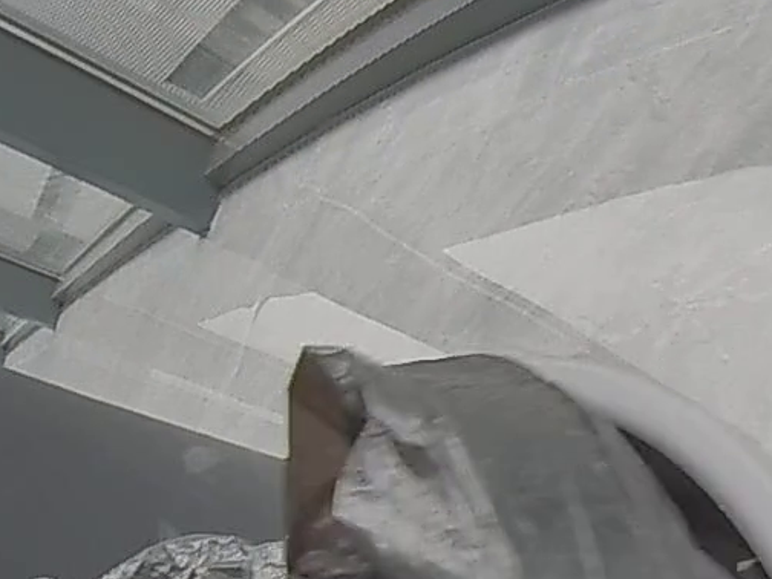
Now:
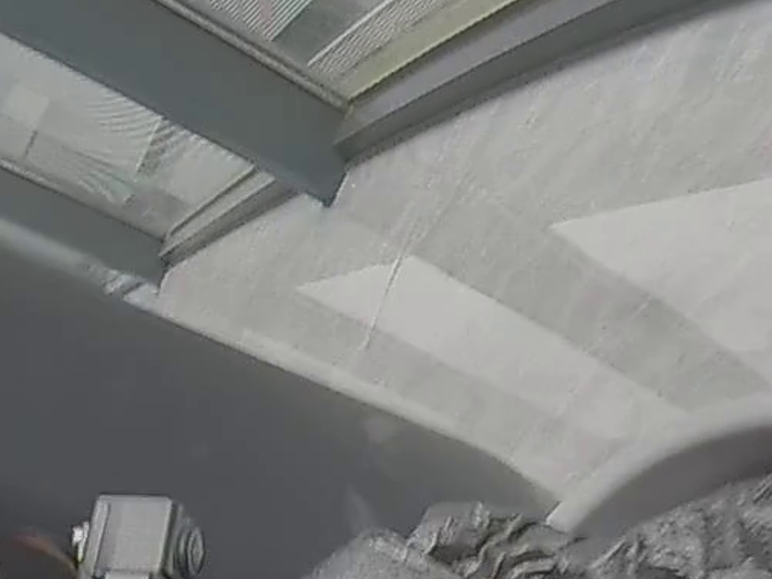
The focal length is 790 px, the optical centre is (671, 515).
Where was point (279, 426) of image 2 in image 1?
[89, 463]
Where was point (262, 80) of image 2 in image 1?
[139, 116]
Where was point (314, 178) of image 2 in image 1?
[189, 210]
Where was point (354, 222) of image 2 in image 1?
[227, 250]
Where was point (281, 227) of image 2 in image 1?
[162, 260]
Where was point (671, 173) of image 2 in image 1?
[507, 182]
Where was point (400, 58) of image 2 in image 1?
[265, 84]
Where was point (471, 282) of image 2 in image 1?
[329, 305]
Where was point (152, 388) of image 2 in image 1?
out of view
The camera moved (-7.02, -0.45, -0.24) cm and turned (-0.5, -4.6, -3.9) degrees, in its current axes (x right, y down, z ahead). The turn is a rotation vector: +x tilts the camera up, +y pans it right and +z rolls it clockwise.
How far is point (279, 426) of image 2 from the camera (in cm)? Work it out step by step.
In image 1: (89, 463)
Lens distortion: too large to triangulate
Depth ≈ 38.2 cm
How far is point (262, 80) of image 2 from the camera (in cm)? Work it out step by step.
In image 1: (139, 116)
Lens distortion: too large to triangulate
Depth ≈ 110.5 cm
